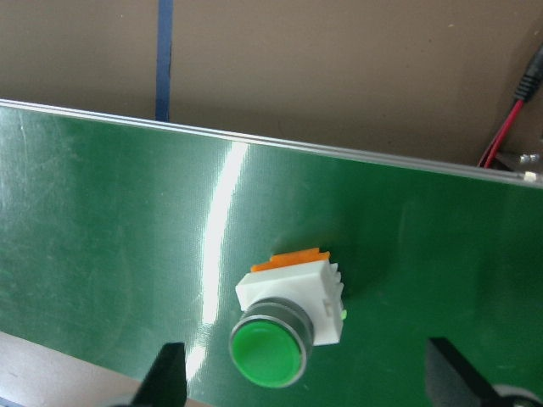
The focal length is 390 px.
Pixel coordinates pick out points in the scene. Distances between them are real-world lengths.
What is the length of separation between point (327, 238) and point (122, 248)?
0.366ft

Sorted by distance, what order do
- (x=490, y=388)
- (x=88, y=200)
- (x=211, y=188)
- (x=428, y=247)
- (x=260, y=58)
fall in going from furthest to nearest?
(x=260, y=58)
(x=88, y=200)
(x=211, y=188)
(x=428, y=247)
(x=490, y=388)

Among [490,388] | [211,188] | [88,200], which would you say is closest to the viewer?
[490,388]

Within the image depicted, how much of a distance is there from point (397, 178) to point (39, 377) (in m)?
0.385

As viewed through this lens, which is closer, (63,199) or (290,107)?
(63,199)

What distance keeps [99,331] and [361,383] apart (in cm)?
15.1

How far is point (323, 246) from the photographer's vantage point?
0.591ft

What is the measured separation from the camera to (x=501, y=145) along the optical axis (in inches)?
8.26

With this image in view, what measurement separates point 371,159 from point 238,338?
90 mm

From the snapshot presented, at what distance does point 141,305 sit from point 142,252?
32mm

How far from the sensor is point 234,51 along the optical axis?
24.0cm

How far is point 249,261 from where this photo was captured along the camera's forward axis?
193 mm

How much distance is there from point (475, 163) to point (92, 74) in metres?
0.254

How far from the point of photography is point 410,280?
0.567 ft

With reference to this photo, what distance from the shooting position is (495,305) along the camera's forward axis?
0.165 metres

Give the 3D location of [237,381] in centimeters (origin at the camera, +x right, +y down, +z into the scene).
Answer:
(-2.0, 9.6, 21.0)

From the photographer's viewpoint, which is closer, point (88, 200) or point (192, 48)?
point (88, 200)

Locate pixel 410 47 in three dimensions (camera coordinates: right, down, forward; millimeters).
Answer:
(74, -85, 213)

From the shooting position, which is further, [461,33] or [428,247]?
[461,33]

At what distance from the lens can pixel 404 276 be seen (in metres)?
0.173

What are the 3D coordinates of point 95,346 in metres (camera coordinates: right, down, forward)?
(-0.107, 0.086, 0.233)

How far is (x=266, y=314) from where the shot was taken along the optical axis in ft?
0.482

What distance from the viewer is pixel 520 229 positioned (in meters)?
0.155
